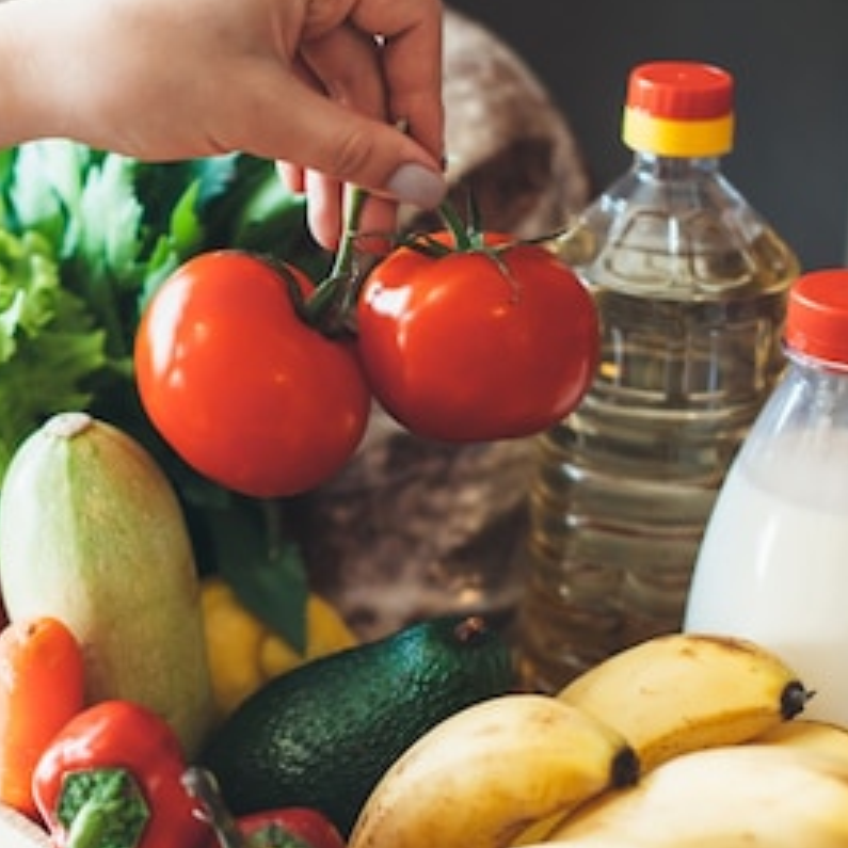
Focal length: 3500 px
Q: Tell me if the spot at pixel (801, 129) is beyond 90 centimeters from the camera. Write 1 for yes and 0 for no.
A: 1
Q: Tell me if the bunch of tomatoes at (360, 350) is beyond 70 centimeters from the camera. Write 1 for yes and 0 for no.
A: 1
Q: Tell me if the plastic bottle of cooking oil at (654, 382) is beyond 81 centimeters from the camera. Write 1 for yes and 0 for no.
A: 1
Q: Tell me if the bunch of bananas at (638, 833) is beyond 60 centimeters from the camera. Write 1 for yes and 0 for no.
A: 1
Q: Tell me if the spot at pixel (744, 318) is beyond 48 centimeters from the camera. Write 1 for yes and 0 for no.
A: 1
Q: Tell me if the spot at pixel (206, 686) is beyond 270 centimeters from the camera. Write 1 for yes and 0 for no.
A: 0
